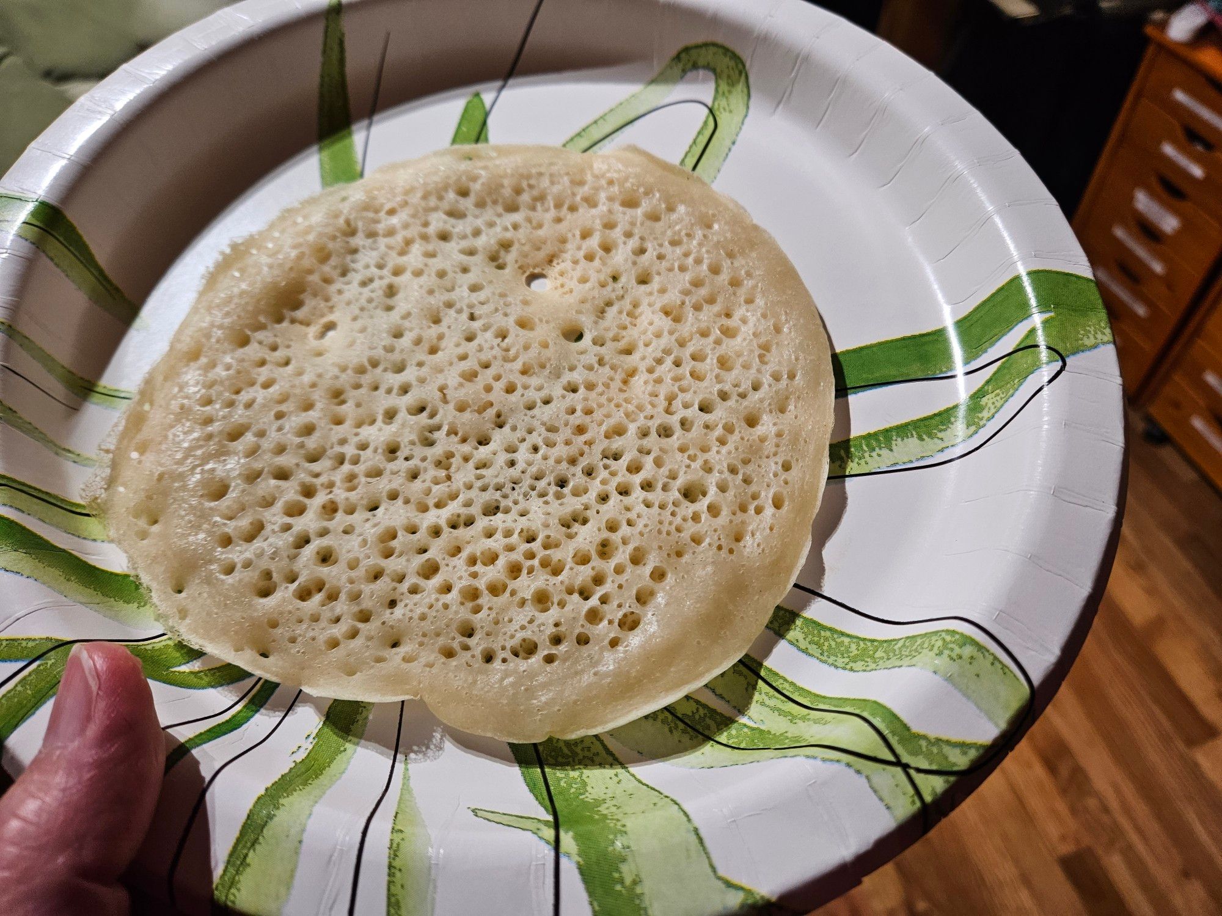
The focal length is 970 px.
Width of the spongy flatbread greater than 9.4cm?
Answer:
yes
